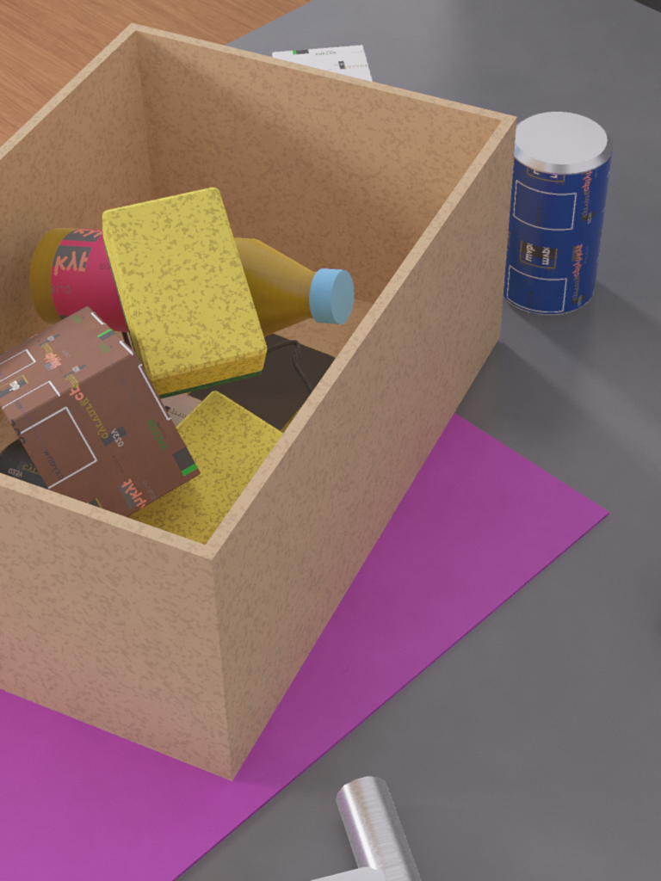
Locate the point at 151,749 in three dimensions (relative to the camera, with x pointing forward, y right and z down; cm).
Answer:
(86.7, -9.3, 16.1)

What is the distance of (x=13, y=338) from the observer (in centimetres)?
102.6

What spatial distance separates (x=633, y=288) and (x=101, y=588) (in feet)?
1.635

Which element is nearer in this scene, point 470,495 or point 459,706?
point 459,706

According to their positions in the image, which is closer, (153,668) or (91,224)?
(153,668)

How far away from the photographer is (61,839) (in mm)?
829

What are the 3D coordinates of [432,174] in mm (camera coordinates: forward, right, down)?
(1024, 63, -163)

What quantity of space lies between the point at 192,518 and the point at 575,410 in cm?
29.8

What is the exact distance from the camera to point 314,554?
868 mm

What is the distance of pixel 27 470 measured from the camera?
3.074 ft

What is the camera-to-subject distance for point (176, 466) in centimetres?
82.6

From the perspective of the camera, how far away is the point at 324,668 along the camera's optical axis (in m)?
0.903

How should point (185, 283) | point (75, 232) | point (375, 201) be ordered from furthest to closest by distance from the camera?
point (375, 201)
point (75, 232)
point (185, 283)

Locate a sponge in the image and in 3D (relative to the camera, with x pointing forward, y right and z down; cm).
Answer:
(184, 292), at (87.0, -7.6, -7.7)

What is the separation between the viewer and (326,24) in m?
1.385

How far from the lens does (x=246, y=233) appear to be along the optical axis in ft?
3.696

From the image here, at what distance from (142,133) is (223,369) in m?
0.292
